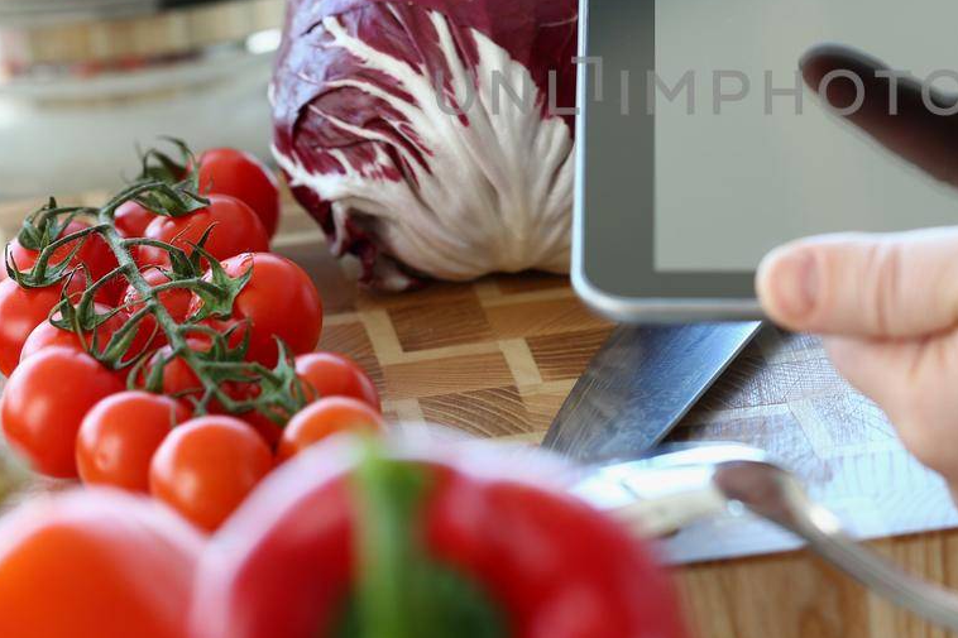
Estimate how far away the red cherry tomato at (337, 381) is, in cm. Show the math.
Opposite edges: (295, 369), (376, 387)
Physical size: about 3.1 cm
Apparent size = sqrt((376 - 295)^2 + (387 - 369)^2) = 83 px
Focal length: about 1870 px
Depth = focal length * physical size / apparent size = 1870 * 3.1 / 83 = 69.8 cm
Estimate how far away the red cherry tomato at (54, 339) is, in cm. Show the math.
Opposite edges: (20, 355), (86, 345)
Physical size: about 2.6 cm
Apparent size = sqrt((86 - 20)^2 + (355 - 345)^2) = 67 px
Depth = focal length * physical size / apparent size = 1870 * 2.6 / 67 = 72.6 cm
